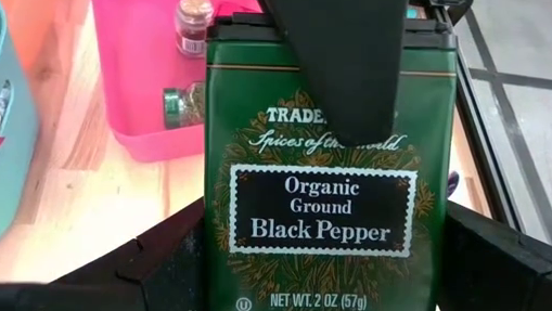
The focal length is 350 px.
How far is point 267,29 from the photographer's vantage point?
0.07m

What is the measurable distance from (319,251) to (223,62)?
4.7cm

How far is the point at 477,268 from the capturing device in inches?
3.09

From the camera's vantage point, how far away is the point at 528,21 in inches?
82.48

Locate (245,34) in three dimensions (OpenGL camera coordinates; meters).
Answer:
(-0.006, 0.026, -0.074)

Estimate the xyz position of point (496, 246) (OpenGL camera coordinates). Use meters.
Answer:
(0.046, -0.019, -0.071)

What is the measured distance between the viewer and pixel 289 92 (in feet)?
0.25

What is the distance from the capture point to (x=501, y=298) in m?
0.07

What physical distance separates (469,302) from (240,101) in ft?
0.23

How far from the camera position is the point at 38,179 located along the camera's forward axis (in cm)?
30.5

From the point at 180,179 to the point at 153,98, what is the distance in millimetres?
92

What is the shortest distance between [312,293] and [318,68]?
0.05 metres

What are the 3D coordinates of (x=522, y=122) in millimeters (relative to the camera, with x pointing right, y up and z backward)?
(1229, 162, -1700)

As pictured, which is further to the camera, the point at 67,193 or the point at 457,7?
the point at 457,7

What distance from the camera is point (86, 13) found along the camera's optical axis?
1.286 feet

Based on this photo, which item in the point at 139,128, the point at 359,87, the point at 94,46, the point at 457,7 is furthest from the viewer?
the point at 457,7

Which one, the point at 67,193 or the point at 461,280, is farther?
the point at 67,193

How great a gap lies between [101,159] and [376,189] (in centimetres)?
30.4

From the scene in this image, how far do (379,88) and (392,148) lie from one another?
14mm

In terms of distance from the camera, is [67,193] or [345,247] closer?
[345,247]

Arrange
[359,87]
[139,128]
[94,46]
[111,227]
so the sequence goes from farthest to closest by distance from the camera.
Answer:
[94,46], [139,128], [111,227], [359,87]

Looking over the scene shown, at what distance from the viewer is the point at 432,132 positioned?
7.5 cm

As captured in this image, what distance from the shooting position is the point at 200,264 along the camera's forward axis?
0.287 ft
